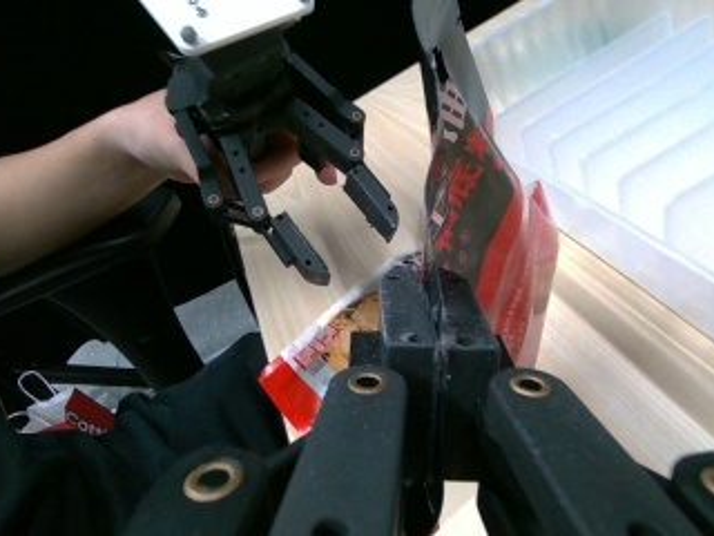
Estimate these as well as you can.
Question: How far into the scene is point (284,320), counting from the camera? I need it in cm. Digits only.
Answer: 33.4

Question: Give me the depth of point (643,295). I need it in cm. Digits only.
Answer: 22.8

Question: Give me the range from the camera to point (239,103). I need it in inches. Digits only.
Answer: 10.1

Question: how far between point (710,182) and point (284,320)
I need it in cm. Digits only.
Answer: 25.5

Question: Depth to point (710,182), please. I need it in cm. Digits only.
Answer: 22.2

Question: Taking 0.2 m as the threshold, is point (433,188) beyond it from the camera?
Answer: No.

